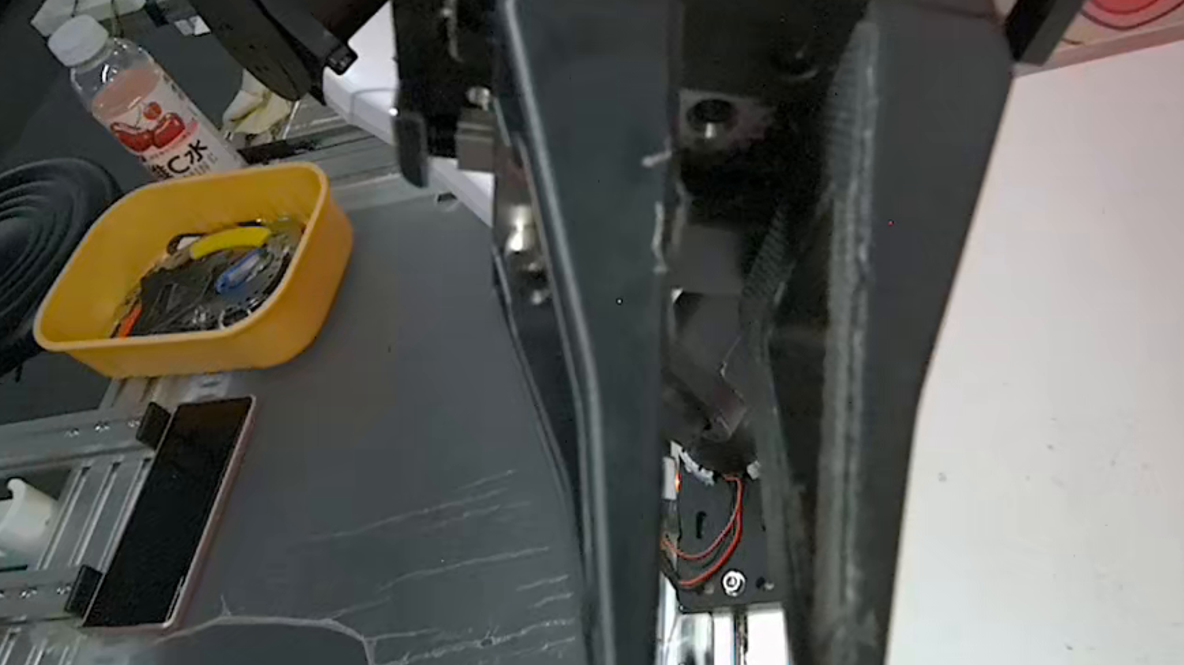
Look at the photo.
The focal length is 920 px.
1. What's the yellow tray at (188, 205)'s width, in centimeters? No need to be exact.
26 centimeters
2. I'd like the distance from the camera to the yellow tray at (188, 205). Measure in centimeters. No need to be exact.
81 centimeters
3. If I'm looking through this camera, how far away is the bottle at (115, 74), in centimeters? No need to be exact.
77 centimeters
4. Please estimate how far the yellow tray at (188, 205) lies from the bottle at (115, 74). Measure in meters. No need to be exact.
0.12 meters
